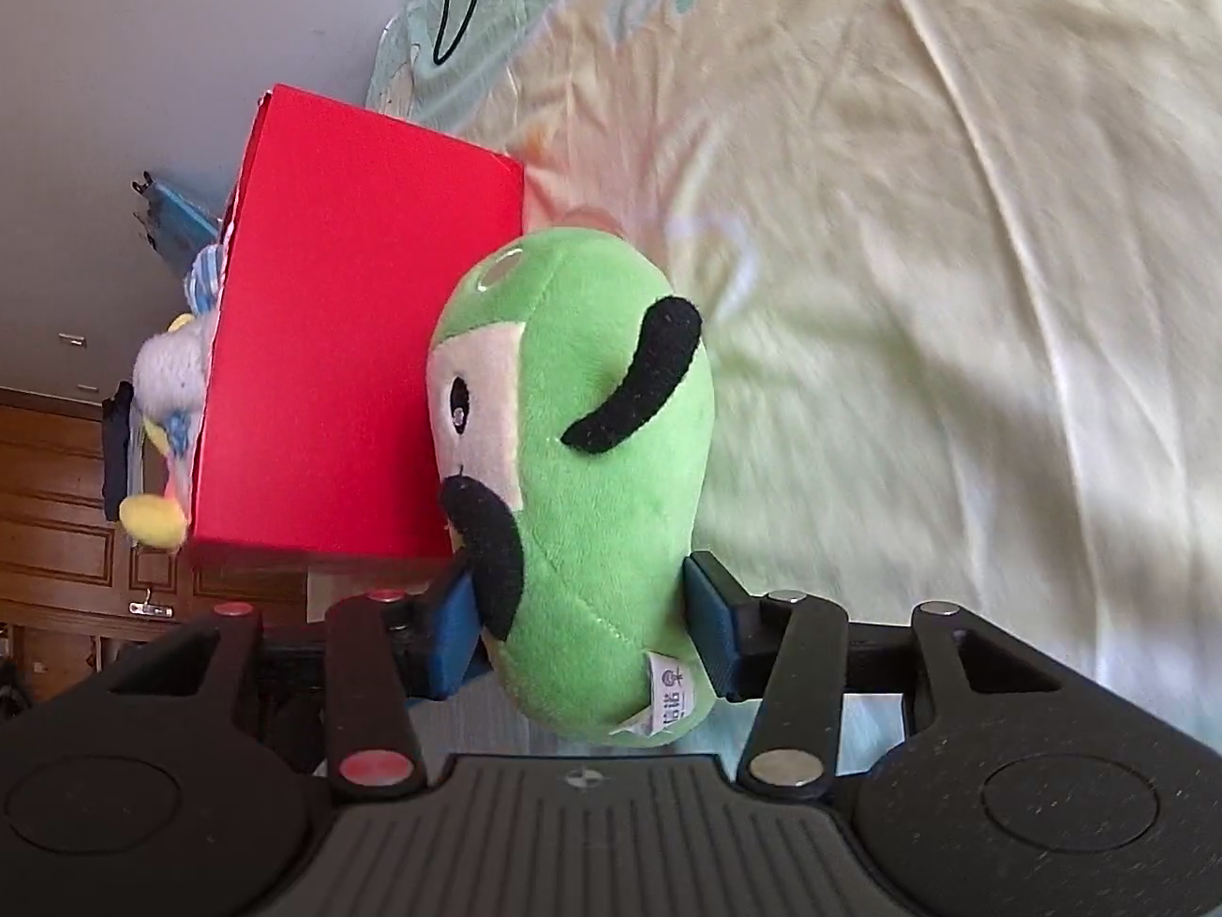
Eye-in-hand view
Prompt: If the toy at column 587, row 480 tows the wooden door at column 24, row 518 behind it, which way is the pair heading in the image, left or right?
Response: right

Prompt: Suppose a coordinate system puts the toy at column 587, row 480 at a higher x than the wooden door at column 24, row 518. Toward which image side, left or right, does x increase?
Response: right

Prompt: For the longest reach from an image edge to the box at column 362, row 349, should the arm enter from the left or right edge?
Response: right

